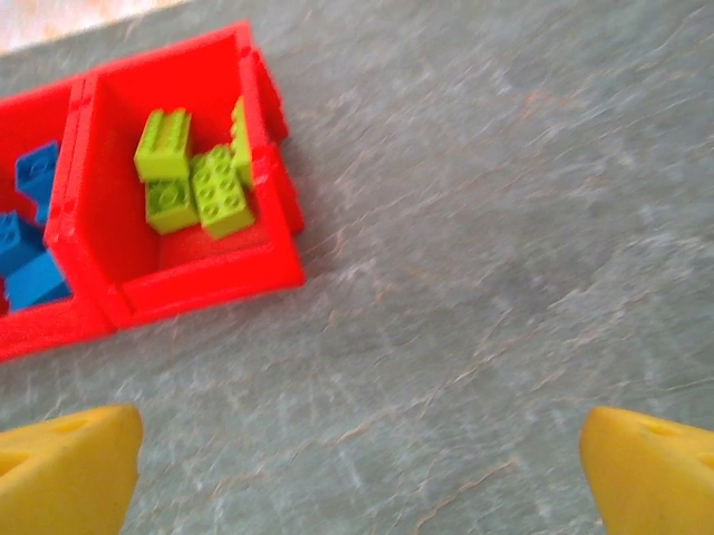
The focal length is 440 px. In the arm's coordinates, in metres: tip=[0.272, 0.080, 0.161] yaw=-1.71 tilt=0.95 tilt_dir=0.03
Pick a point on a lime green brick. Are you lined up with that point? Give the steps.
Lime green brick: at (162, 156)
Going straight down, the gripper lands at: (428, 461)
Gap right in the picture: about -0.160 m
Gap up in the picture: about 0.185 m
Picture right, in the arm's axes = (cos(yaw), sin(yaw)) = (cos(-1.71), sin(-1.71)) = (-0.139, -0.990)
Picture up, in the arm's axes = (-sin(yaw), cos(yaw)) = (0.990, -0.139)
Move = gap right * picture right + gap up * picture up = -0.160 * (-0.139, -0.990) + 0.185 * (0.990, -0.139) = (0.205, 0.133) m
New position = tip + move = (0.272, 0.080) + (0.205, 0.133) = (0.477, 0.213) m
Length of the move = sqrt(0.205^2 + 0.133^2) = 0.244 m
Lined up (within 0.02 m)? 0.244 >= 0.02, so no
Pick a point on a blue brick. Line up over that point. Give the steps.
Blue brick: at (36, 167)
Going straight down, the gripper lands at: (428, 461)
Gap right in the picture: about -0.253 m
Gap up in the picture: about 0.184 m
Picture right, in the arm's axes = (cos(yaw), sin(yaw)) = (cos(-1.71), sin(-1.71)) = (-0.139, -0.990)
Picture up, in the arm's axes = (-sin(yaw), cos(yaw)) = (0.990, -0.139)
Move = gap right * picture right + gap up * picture up = -0.253 * (-0.139, -0.990) + 0.184 * (0.990, -0.139) = (0.217, 0.225) m
New position = tip + move = (0.272, 0.080) + (0.217, 0.225) = (0.489, 0.305) m
Length of the move = sqrt(0.217^2 + 0.225^2) = 0.313 m
Lined up before the move (within 0.02 m)? 0.313 >= 0.02, so no
